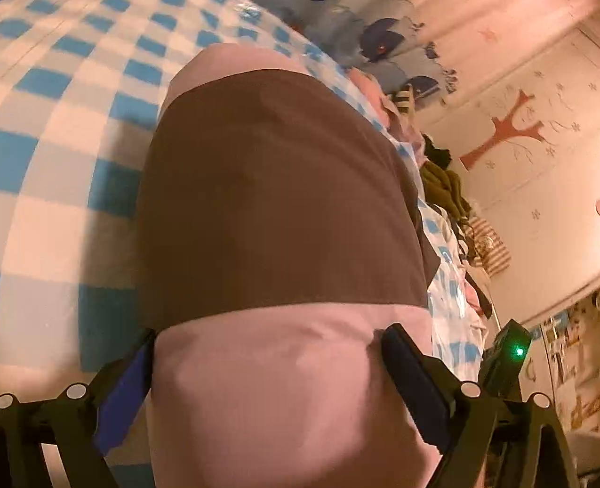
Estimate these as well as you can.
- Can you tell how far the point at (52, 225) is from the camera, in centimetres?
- About 13.9 cm.
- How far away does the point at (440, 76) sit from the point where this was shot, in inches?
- About 49.8 in.
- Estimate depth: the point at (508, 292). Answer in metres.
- About 1.186 m.
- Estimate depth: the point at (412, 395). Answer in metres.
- About 0.087 m.
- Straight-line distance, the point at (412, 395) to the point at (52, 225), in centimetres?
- About 21.6 cm.
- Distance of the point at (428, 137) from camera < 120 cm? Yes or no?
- No.
